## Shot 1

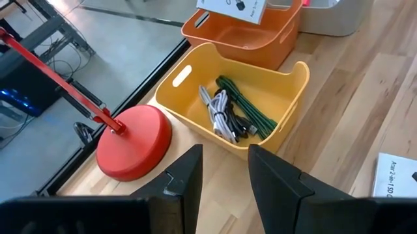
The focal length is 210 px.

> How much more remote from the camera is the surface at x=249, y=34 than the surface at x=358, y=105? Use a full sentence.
Along the optical axis, the surface at x=249, y=34 is offset behind the surface at x=358, y=105 by 165 millimetres.
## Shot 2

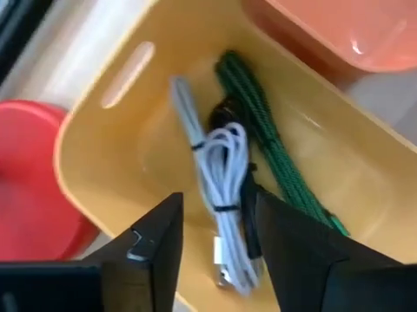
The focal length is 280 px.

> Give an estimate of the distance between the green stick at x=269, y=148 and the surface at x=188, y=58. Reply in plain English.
Straight-line distance, the green stick at x=269, y=148 to the surface at x=188, y=58: 83 millimetres.
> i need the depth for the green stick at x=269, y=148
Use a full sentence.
From where the picture was taken, the green stick at x=269, y=148 is about 195 millimetres away.
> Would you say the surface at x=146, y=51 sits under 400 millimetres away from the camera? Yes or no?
Yes.
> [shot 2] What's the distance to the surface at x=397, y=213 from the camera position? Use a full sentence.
Seen from the camera, the surface at x=397, y=213 lies at a depth of 189 millimetres.
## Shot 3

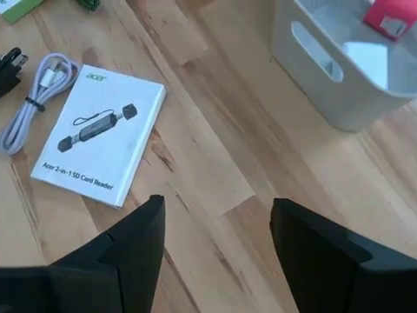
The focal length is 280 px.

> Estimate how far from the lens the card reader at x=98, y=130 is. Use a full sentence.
The z-distance from the camera to the card reader at x=98, y=130 is 246 millimetres.
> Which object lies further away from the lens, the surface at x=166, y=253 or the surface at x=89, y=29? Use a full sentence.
Of the surface at x=166, y=253 and the surface at x=89, y=29, the more distant from the viewpoint is the surface at x=89, y=29.
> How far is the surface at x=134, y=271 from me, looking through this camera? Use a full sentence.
From where the picture was taken, the surface at x=134, y=271 is about 67 millimetres away.
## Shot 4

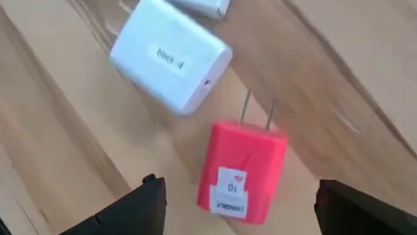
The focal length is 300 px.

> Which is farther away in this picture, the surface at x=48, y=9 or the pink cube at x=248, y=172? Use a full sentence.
From the camera's viewpoint, the farther of the surface at x=48, y=9 and the pink cube at x=248, y=172 is the surface at x=48, y=9.
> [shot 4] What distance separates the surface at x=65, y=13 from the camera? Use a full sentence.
From the lens, the surface at x=65, y=13 is about 177 millimetres away.
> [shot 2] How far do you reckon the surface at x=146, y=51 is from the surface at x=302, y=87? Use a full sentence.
In the real scene, the surface at x=146, y=51 and the surface at x=302, y=87 are separated by 98 millimetres, point to point.
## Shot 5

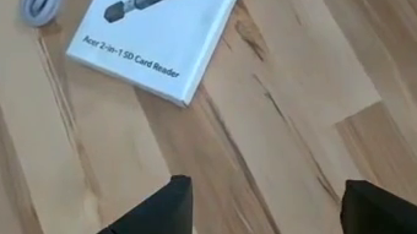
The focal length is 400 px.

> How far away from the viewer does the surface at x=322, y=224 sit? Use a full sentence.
Measured from the camera, the surface at x=322, y=224 is 221 millimetres away.
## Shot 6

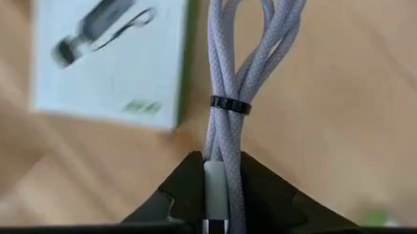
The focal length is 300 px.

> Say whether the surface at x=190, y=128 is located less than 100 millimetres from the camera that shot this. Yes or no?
No.
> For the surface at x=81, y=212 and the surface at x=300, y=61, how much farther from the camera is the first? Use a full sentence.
From the viewpoint, the surface at x=81, y=212 is farther than the surface at x=300, y=61 by approximately 34 millimetres.
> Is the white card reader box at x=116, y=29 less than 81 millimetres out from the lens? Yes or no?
No.
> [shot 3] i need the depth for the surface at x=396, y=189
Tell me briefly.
The surface at x=396, y=189 is at a depth of 244 millimetres.
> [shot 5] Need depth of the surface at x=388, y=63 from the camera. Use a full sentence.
Measured from the camera, the surface at x=388, y=63 is 233 millimetres away.
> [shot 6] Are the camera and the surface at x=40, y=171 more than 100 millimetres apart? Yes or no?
Yes.
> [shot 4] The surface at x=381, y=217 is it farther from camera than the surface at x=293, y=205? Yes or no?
No.
